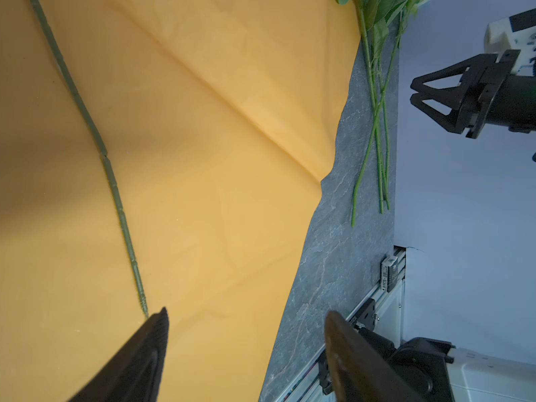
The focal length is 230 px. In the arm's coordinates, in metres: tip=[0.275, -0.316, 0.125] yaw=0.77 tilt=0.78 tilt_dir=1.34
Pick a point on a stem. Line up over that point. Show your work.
Stem: at (120, 208)
Spot straight below the gripper: (148, 259)
Offset right in the picture: about -0.019 m
Offset up in the picture: about 0.039 m
Picture right, in the arm's axes = (cos(yaw), sin(yaw)) = (cos(0.77), sin(0.77)) = (0.718, 0.696)
Picture up, in the arm's axes = (-sin(yaw), cos(yaw)) = (-0.696, 0.718)
Move = offset right * picture right + offset up * picture up = -0.019 * (0.718, 0.696) + 0.039 * (-0.696, 0.718) = (-0.041, 0.015) m
New position = tip + move = (0.275, -0.316) + (-0.041, 0.015) = (0.234, -0.301) m
Distance to move = sqrt((-0.041)^2 + 0.015^2) = 0.044 m
Already lined up (within 0.02 m)? 0.044 >= 0.02, so no
